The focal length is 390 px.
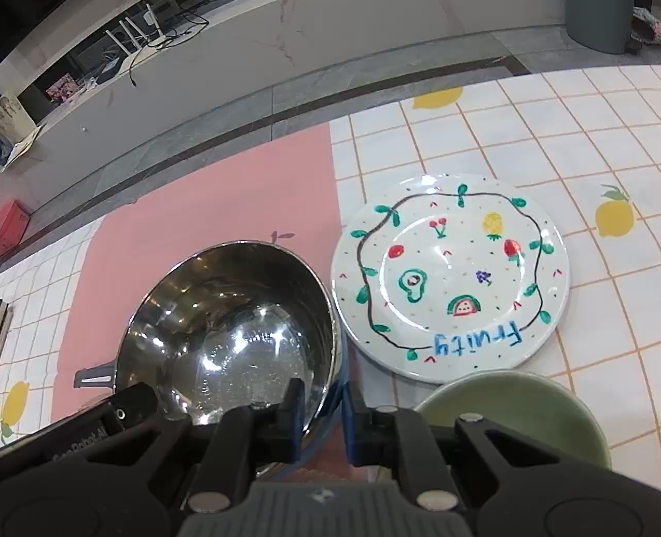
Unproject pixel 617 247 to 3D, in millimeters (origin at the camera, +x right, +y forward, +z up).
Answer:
(185, 202, 17)

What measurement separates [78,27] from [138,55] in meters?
0.362

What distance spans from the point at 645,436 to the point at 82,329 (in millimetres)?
445

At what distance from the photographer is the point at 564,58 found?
0.917 meters

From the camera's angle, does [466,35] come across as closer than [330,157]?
No

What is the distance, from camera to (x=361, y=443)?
8.7 cm

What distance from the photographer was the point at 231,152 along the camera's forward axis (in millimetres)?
1103

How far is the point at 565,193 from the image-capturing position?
235 mm

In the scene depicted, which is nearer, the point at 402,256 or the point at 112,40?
the point at 402,256

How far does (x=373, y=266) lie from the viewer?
0.814ft

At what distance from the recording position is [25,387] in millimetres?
307

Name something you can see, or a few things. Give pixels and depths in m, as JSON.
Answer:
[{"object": "green bowl", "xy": [512, 410], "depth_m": 0.145}, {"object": "white fruit-painted plate", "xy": [450, 275], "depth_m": 0.231}, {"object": "lemon-print tablecloth", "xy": [642, 166], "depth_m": 0.224}]

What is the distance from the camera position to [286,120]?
3.617 feet

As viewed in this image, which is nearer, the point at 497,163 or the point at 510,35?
the point at 497,163

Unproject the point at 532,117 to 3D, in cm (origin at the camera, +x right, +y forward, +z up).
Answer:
(17.0, 28.1, 13.1)

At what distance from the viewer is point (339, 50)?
115.1cm

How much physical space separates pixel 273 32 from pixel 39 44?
40.35 inches

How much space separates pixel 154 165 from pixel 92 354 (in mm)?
1110
